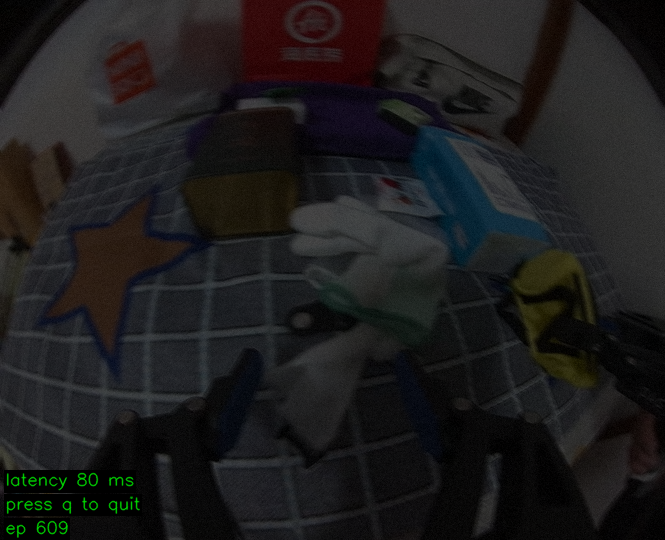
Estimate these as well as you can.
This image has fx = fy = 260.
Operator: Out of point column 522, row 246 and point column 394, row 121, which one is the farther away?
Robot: point column 394, row 121
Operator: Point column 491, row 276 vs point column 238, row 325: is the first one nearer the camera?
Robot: no
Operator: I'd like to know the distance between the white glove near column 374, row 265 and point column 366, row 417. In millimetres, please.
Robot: around 92 millimeters
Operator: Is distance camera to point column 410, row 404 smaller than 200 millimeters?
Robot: yes
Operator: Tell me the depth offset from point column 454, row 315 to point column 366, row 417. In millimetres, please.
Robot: around -38 millimeters
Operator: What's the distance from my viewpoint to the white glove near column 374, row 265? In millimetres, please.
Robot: around 156 millimeters
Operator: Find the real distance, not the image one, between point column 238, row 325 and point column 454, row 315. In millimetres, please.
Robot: around 151 millimeters
